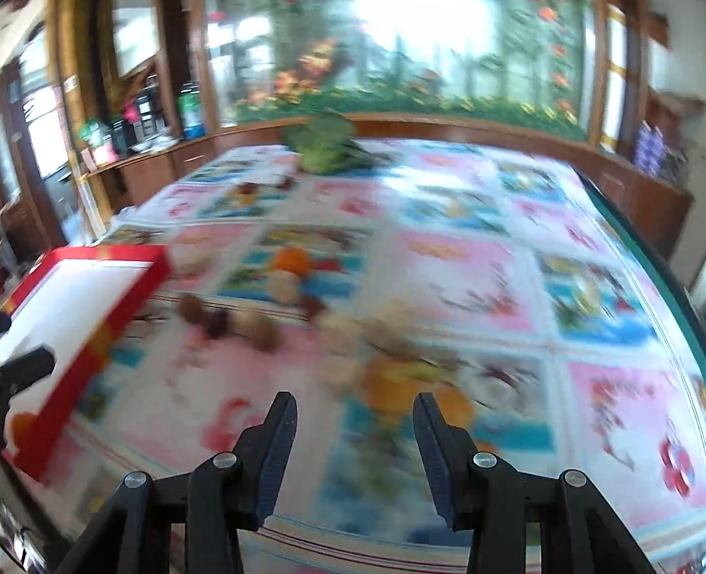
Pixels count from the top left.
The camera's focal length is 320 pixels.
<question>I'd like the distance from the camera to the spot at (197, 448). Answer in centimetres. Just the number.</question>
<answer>14.8</answer>
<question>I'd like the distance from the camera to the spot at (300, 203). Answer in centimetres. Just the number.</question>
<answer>40.1</answer>
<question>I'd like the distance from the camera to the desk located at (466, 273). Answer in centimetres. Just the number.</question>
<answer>26.4</answer>
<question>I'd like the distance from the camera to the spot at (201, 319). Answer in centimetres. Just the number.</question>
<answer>23.1</answer>
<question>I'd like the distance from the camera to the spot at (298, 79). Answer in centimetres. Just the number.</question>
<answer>117.5</answer>
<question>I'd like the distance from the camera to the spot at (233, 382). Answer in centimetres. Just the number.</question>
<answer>18.6</answer>
